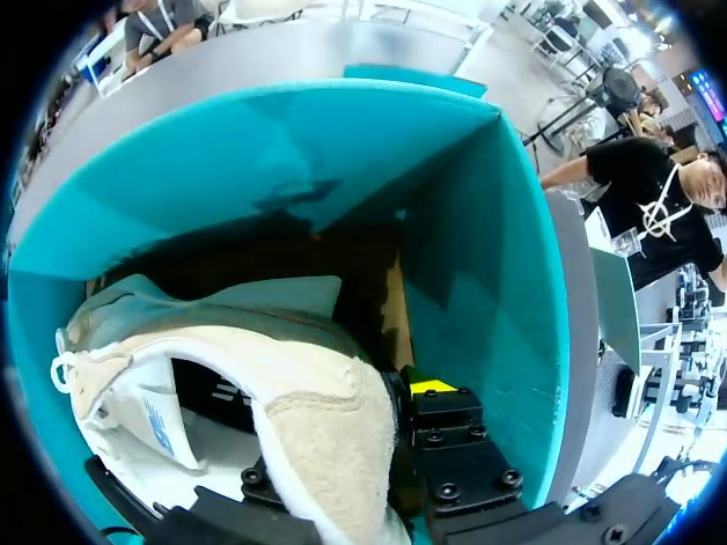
The segment joining the surface at [522, 100] and the surface at [454, 160] has a length of 93.8 inches.
The distance of the surface at [259, 260] from the surface at [415, 384] is about 5.5 inches.
From the viewpoint of this photo, the surface at [522, 100] is 55.0 inches away.
From the look of it, the surface at [419, 345] is 6.7 inches from the camera.
Measured from the camera, the surface at [259, 260] is 6.8 inches away.
